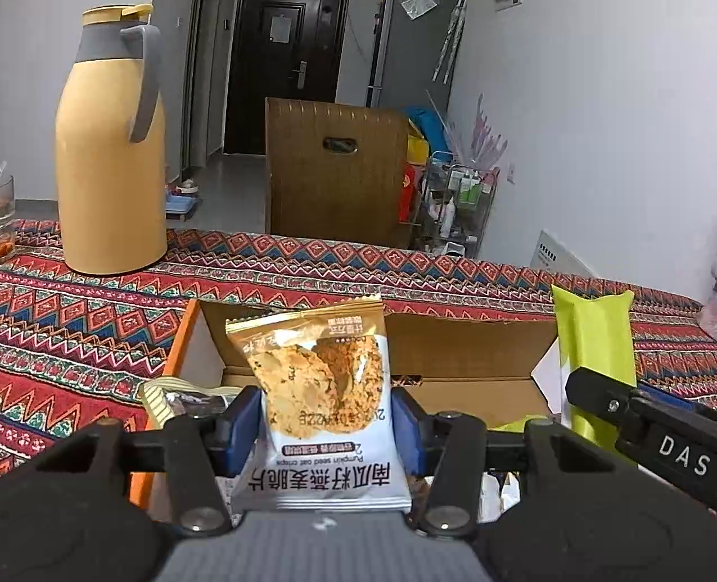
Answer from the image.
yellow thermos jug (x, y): 110,142
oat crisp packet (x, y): 325,396
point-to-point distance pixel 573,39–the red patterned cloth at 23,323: 178 cm
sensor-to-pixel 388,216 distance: 116 cm
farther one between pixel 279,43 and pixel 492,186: Pixel 279,43
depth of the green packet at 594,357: 19 cm
